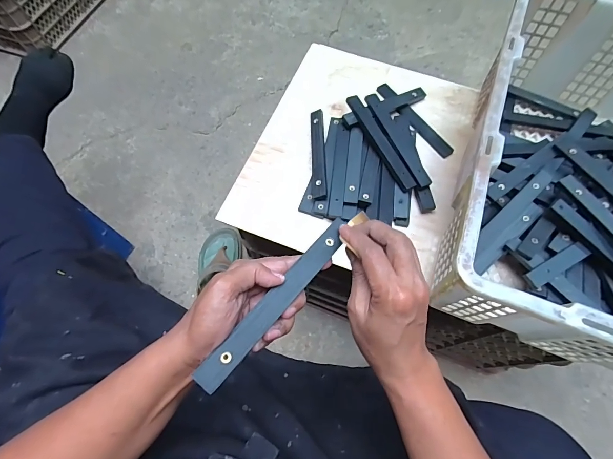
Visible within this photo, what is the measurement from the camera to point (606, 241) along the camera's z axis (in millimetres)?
391

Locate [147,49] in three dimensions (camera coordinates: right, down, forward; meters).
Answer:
(-0.535, -0.604, 1.110)

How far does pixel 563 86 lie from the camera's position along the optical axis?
0.545 m

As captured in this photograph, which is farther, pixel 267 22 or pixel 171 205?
pixel 267 22

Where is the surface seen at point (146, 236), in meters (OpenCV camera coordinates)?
(-0.404, 0.019, 0.836)

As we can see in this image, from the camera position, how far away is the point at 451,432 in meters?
0.250

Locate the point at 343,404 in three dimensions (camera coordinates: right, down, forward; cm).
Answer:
(5.3, 25.0, 47.1)

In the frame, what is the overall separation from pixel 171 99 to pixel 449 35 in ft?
3.086

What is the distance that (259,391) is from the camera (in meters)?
0.482

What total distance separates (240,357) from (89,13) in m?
1.473

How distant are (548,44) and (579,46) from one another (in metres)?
0.041

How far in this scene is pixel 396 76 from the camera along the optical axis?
23.43 inches

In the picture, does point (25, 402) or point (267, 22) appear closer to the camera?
point (25, 402)

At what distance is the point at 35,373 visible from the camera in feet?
1.145

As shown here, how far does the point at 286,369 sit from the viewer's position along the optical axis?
54.9 centimetres

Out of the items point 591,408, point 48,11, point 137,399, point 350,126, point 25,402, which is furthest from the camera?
point 48,11

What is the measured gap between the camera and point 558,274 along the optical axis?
0.398 m

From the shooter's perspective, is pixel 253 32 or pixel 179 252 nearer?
pixel 179 252

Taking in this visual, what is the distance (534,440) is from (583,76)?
538 mm

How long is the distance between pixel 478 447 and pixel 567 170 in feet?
1.366

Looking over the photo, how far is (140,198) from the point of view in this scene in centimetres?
88.8

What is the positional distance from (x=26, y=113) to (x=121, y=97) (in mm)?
483

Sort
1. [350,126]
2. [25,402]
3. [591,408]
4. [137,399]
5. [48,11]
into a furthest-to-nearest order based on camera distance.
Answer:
[48,11], [591,408], [350,126], [25,402], [137,399]
